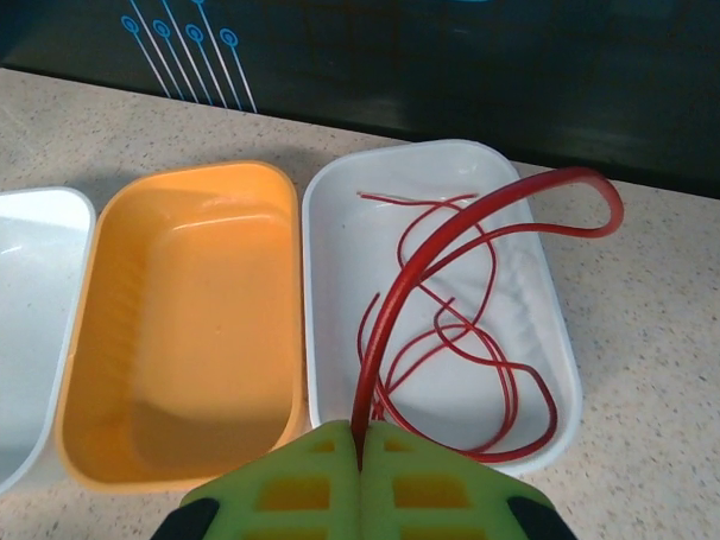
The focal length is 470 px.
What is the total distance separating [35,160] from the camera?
1.636 feet

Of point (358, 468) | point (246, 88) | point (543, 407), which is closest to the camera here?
point (358, 468)

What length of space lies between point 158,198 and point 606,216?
38.3cm

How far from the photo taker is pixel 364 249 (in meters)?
0.399

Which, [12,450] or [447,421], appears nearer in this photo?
[447,421]

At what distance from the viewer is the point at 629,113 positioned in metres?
0.360

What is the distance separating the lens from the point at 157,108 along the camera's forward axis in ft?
1.687

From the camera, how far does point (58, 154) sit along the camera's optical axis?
49.8cm

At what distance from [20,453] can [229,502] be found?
1.301ft

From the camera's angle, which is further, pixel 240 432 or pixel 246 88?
pixel 246 88

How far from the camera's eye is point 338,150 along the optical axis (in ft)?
1.508

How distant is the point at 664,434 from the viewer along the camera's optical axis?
0.316 metres

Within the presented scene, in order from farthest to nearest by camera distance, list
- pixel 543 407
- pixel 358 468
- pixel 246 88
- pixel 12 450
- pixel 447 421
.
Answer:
pixel 246 88 > pixel 12 450 > pixel 447 421 > pixel 543 407 > pixel 358 468

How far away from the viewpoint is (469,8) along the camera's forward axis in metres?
0.329

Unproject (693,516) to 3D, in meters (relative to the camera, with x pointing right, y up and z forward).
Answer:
(0.211, -0.157, 0.293)

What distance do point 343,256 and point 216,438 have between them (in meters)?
0.174

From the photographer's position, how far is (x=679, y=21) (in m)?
0.294

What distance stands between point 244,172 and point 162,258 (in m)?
0.112

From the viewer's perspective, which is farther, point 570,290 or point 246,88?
point 246,88

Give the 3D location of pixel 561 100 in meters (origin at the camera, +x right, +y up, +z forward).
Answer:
(0.159, 0.134, 0.369)

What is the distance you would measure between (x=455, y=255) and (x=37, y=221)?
1.229 feet

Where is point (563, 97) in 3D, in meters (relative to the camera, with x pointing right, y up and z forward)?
(0.160, 0.135, 0.366)

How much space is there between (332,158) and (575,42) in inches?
8.88
